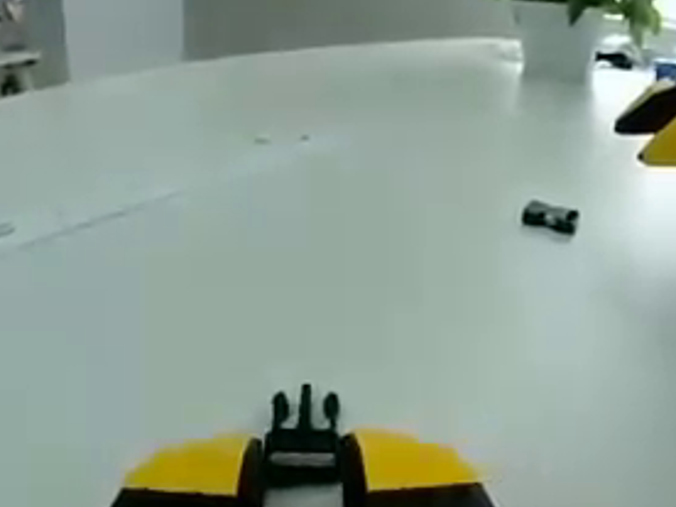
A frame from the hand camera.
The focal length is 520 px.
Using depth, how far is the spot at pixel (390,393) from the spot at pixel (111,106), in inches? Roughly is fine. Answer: The Euclidean distance from the spot at pixel (390,393) to the spot at pixel (111,106) measures 20 in.
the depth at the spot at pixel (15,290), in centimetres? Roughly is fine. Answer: From the viewpoint of this photo, the spot at pixel (15,290) is 19 cm away.
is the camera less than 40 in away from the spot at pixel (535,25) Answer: Yes
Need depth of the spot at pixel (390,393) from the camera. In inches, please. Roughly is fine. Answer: The spot at pixel (390,393) appears at a camera distance of 6 in.
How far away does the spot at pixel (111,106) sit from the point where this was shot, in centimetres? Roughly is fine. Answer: Seen from the camera, the spot at pixel (111,106) lies at a depth of 54 cm.
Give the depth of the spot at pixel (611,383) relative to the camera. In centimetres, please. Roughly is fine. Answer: The camera is separated from the spot at pixel (611,383) by 15 cm.
